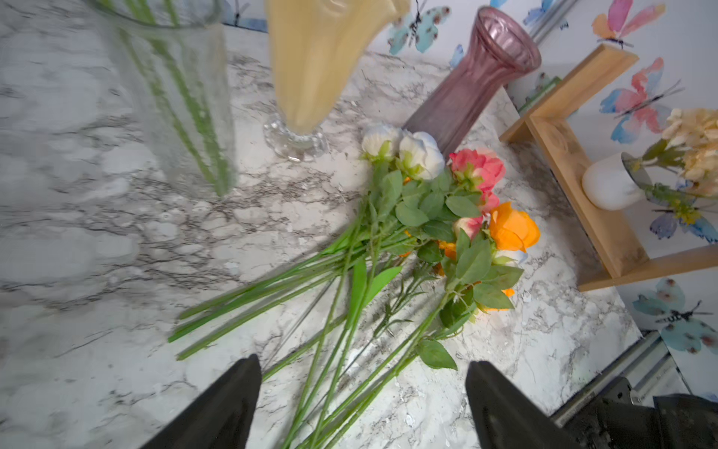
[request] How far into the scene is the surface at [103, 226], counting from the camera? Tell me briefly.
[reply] About 26.5 centimeters.
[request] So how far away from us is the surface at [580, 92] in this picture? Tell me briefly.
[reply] The depth is 51.1 centimeters.
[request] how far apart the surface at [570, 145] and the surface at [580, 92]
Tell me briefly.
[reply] 12.1 centimeters
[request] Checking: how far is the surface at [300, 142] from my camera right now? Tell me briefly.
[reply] I'd say 37.0 centimeters.
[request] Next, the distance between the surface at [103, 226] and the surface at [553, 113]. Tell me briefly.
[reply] Just about 79.1 centimeters.
